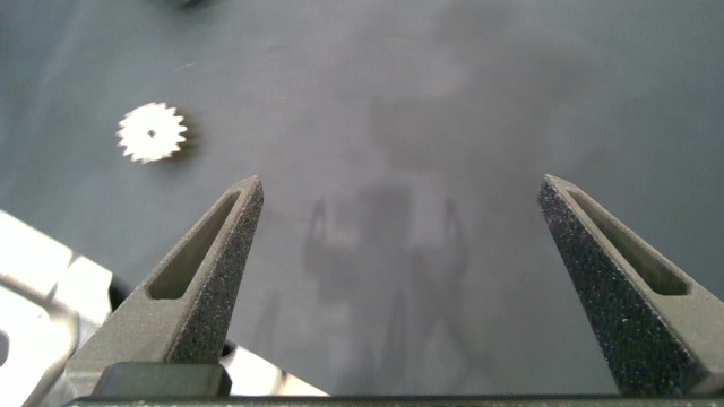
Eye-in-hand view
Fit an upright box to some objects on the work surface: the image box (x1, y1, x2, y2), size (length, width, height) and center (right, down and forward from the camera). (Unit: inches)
1. white gear: [117, 103, 187, 164], [1.8, 1.7, 0.9], [-6.2, -2.1, 11.2] in

